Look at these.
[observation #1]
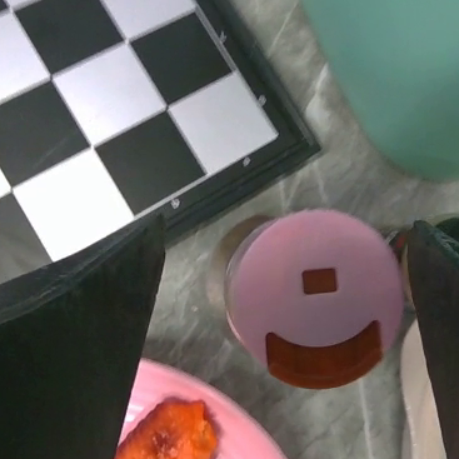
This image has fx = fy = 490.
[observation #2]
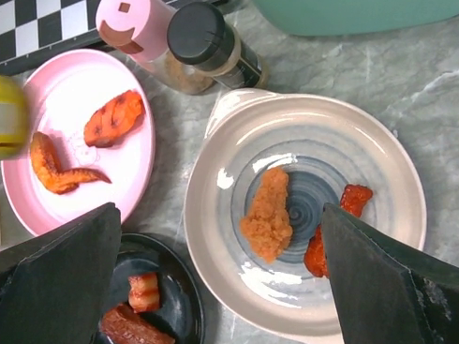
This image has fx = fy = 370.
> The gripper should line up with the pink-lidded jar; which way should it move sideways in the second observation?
Left
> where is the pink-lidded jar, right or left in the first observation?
Right
